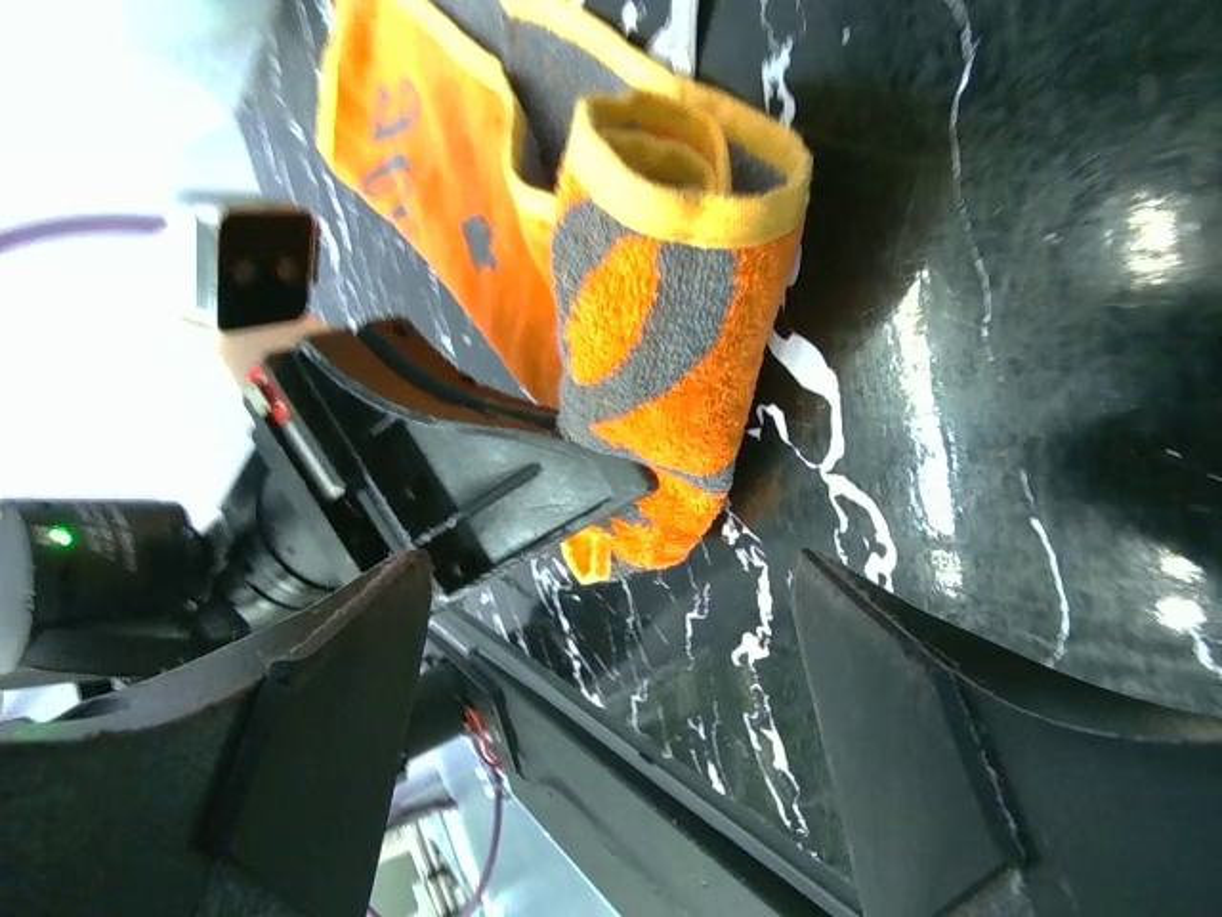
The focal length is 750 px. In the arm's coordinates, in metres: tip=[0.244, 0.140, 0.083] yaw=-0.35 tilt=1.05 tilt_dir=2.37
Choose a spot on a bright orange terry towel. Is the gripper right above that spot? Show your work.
Bright orange terry towel: pixel (608, 211)
Where the gripper would land: (861, 466)
Error right in the picture ≈ -0.027 m
Error up in the picture ≈ 0.063 m
Picture right, in the arm's axes = (cos(yaw), sin(yaw)) = (cos(-0.35), sin(-0.35)) = (0.939, -0.343)
Picture up, in the arm's axes = (-sin(yaw), cos(yaw)) = (0.343, 0.939)
Move = error right × picture right + error up × picture up = -0.027 × (0.939, -0.343) + 0.063 × (0.343, 0.939) = (-0.004, 0.068) m
Goal = tip + move = (0.244, 0.140) + (-0.004, 0.068) = (0.240, 0.208) m
Distance to move = √((-0.004)² + 0.068²) = 0.068 m
Lined up (within 0.02 m)? 0.068 ≥ 0.02, so no
